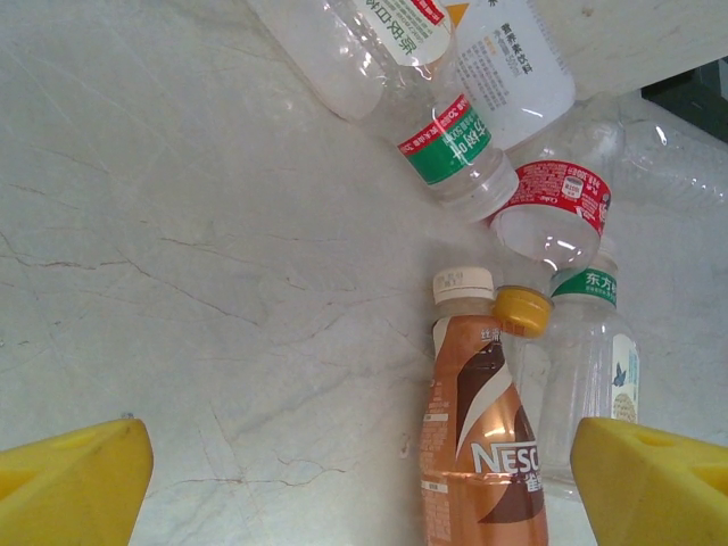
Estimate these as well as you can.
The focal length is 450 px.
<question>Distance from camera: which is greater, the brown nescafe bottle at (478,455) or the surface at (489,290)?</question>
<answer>The farther one is the surface at (489,290).</answer>
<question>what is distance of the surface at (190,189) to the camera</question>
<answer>Looks like 19.3 cm.</answer>
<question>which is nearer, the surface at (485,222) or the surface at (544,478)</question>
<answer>The surface at (544,478), I think.</answer>
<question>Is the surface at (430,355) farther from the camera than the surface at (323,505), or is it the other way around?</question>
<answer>The surface at (430,355), I'd say.</answer>
